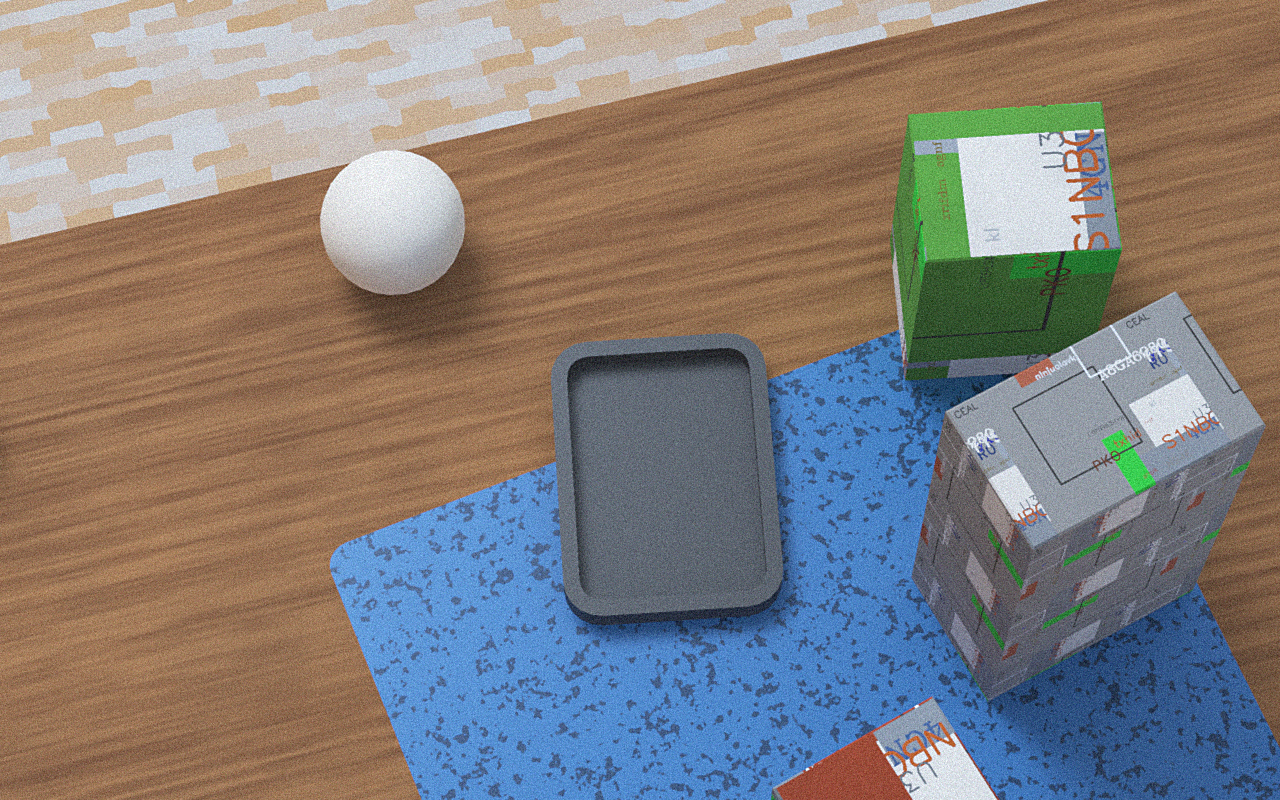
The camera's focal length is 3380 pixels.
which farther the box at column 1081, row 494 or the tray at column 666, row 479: The tray.
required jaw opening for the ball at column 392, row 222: 0.06 meters.
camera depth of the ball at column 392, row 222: 1.30 meters.
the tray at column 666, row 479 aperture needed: 0.08 meters.
